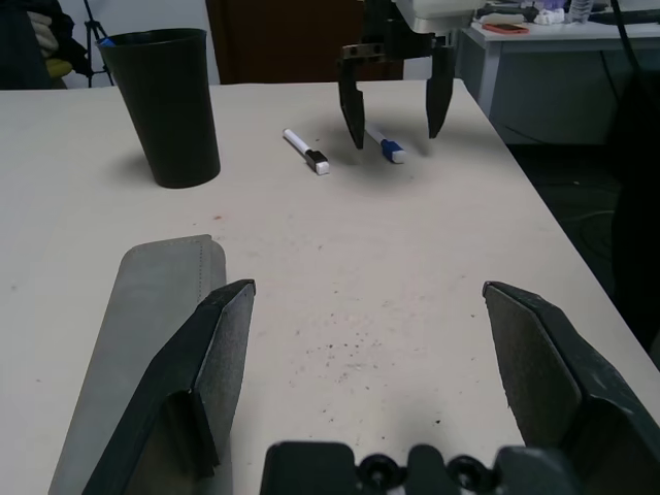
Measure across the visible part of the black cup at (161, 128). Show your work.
True size ≈ 13.1 cm
Endpoints: (151, 30), (167, 186)
Apparent size = √((167 − 151)² + (186 − 30)²) = 157 px
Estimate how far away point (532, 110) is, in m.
1.963
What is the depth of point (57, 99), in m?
0.629
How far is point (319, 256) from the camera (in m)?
0.262
